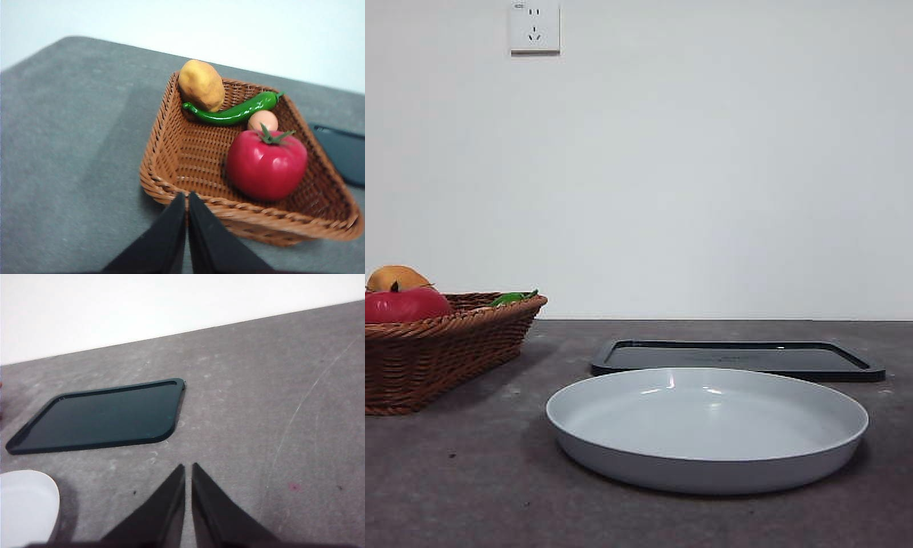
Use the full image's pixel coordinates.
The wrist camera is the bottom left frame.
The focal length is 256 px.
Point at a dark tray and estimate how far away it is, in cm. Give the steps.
Location: (103, 417)
Endpoints: (17, 431), (180, 407)
Size in pixels = sqrt((180 - 17)^2 + (431 - 407)^2) = 165 px
Real size ≈ 27.1 cm
Depth = focal length * real size / size in pixels = 256 * 27.1 / 165 = 42.0 cm
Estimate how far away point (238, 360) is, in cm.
49.1
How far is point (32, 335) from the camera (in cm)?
76.1
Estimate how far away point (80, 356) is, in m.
0.73
